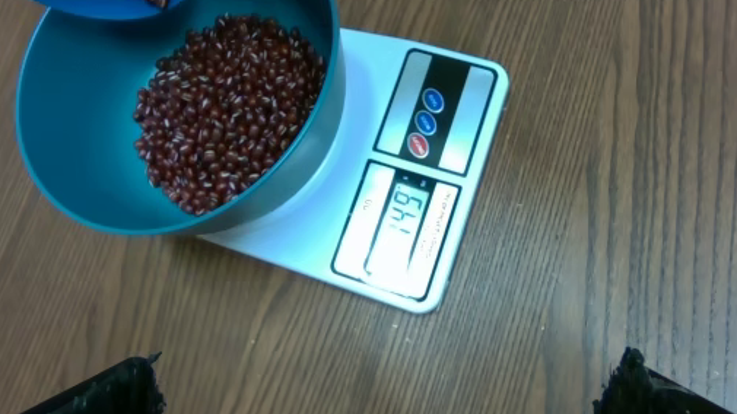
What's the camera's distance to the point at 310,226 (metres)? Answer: 0.275
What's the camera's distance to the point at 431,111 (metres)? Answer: 0.275
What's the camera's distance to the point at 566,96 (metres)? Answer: 0.276
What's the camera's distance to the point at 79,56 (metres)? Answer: 0.266
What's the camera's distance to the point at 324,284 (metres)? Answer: 0.284
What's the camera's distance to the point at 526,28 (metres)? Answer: 0.294
